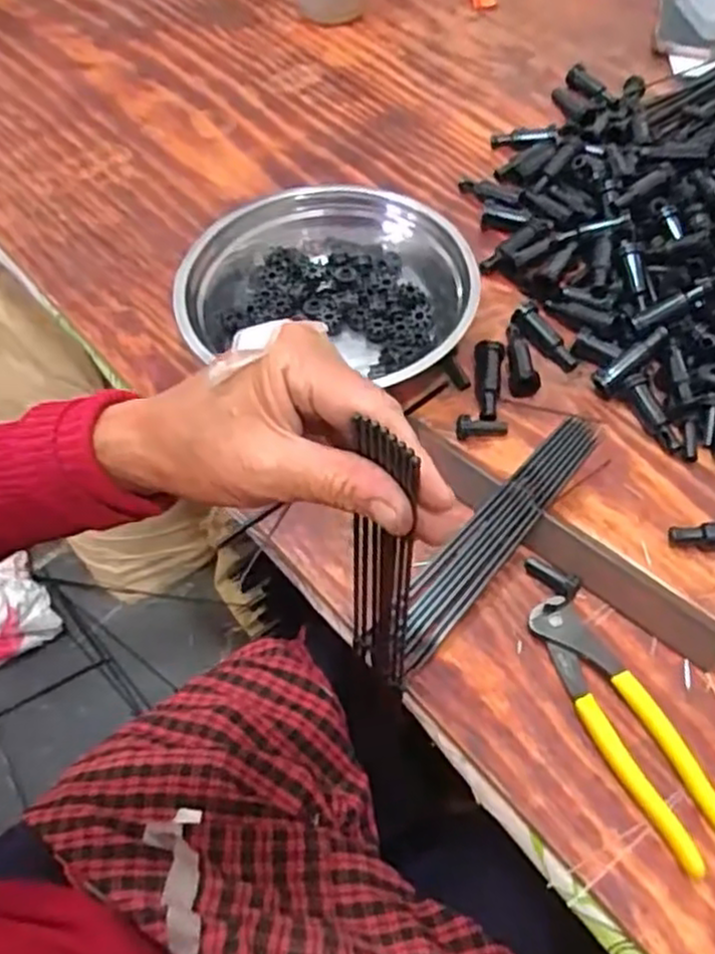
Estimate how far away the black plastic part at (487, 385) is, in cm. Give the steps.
Edge pixels: (490, 340), (486, 421)
True span ~ 6.3 cm
Span in the image = sqrt((490 - 486)**2 + (421 - 340)**2) = 81 px
Focal length ~ 730 px
Depth = focal length * true span / span in the image = 730 * 6.3 / 81 = 56.8 cm
